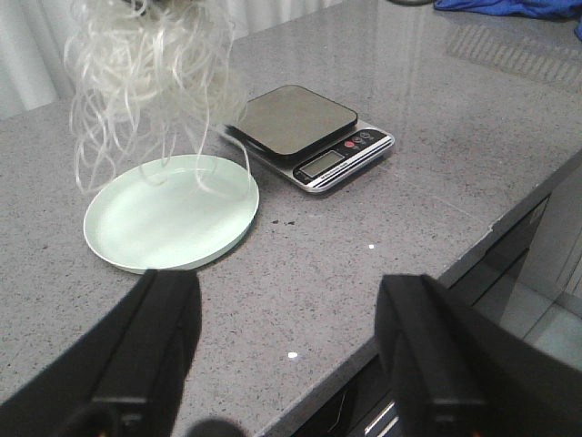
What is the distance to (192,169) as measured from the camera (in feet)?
1.782

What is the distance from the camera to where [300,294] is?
15.80 inches

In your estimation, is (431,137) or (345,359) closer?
(345,359)

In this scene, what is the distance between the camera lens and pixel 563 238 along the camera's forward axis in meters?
1.217

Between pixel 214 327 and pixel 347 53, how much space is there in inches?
23.45

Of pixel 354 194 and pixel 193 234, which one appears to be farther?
pixel 354 194

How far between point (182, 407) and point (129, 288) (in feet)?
0.440

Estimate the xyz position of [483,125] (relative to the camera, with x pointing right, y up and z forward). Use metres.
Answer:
(0.256, 0.098, 0.600)

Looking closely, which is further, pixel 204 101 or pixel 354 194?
pixel 354 194

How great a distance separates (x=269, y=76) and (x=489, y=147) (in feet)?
1.231

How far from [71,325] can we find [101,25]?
0.821 feet

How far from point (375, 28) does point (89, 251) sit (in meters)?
0.702

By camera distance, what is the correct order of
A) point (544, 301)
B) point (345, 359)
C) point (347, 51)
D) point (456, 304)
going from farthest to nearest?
1. point (544, 301)
2. point (347, 51)
3. point (345, 359)
4. point (456, 304)

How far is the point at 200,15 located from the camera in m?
0.342

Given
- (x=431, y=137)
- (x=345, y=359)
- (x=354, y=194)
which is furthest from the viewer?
(x=431, y=137)

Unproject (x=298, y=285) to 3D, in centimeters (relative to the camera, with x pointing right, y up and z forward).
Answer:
(0.6, -8.0, 40.9)

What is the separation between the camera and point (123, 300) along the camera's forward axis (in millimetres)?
96

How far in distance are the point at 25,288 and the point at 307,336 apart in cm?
27.3

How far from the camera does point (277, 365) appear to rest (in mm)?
350

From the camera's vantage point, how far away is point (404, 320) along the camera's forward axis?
9.3 centimetres

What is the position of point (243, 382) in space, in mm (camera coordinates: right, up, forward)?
(-37, -140, 342)

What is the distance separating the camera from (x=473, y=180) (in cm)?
51.0

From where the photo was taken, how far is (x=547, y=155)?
540 millimetres
